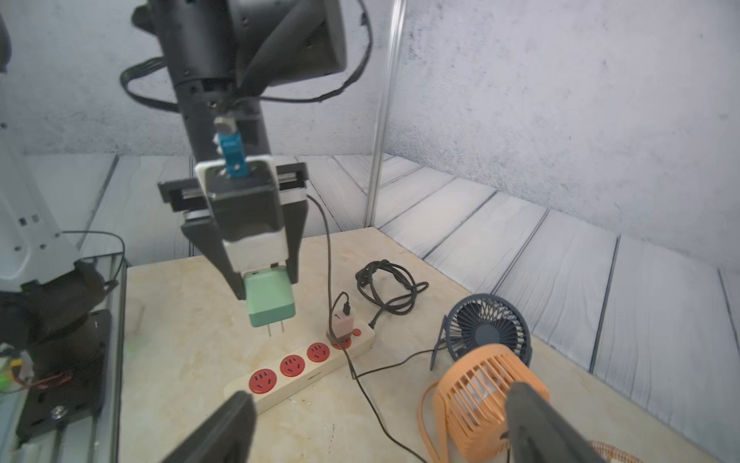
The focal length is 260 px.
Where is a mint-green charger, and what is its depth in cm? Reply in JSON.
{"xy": [269, 299], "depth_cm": 22.6}
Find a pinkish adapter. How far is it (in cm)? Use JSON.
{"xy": [343, 324], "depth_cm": 41.6}
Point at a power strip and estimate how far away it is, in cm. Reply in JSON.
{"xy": [305, 375], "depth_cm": 37.2}
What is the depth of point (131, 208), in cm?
58.2
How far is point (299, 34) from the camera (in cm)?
15.3
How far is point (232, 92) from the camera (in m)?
0.175
